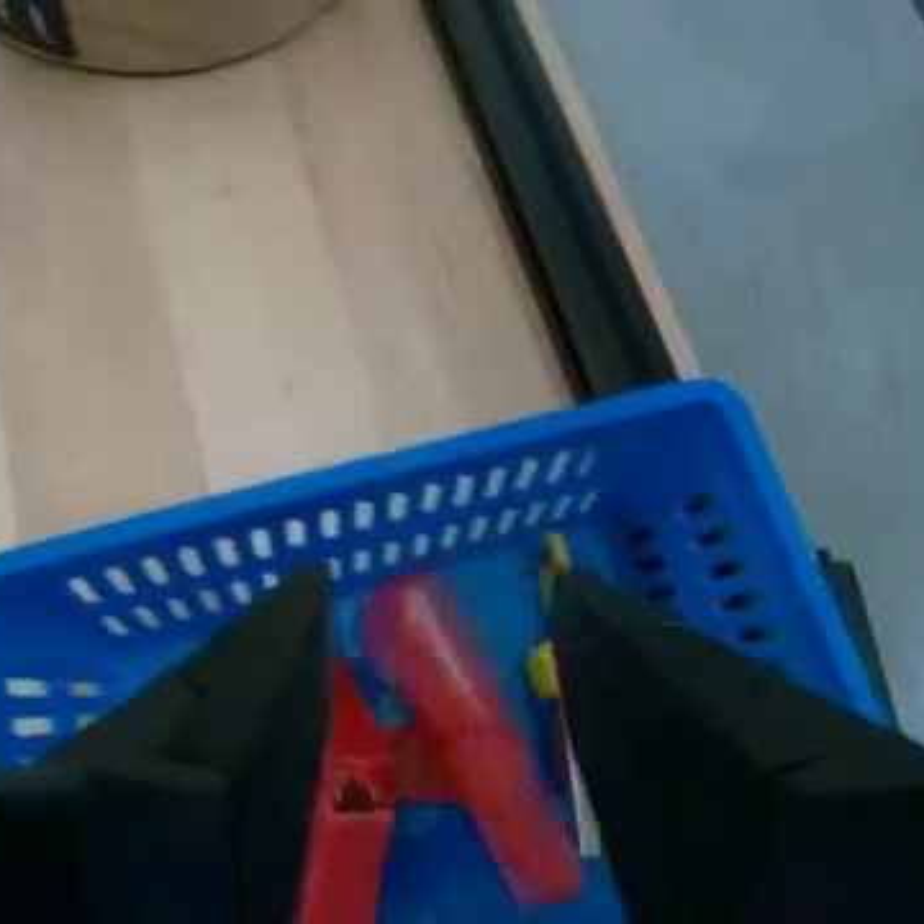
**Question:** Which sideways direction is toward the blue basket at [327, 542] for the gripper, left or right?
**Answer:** Left

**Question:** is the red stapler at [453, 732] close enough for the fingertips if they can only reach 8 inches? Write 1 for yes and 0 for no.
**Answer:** 1

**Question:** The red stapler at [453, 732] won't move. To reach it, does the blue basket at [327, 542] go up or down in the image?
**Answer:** Down

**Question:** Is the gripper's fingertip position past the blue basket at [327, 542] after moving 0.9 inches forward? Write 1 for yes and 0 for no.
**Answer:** 0

